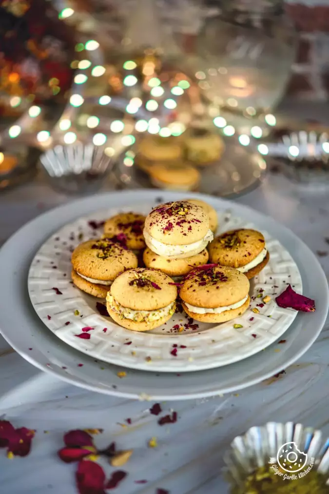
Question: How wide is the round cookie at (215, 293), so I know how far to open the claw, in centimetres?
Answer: 5.0 centimetres, roughly.

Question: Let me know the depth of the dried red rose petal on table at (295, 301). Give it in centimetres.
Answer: About 54.5 centimetres from the camera.

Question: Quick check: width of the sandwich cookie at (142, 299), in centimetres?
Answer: Best guess: 5.2 centimetres.

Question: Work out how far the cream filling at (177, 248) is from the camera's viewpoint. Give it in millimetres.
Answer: 561 millimetres or so.

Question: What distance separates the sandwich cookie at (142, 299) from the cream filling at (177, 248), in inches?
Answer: 2.4 inches

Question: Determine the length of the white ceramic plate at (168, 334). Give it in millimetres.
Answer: It's 191 millimetres long.

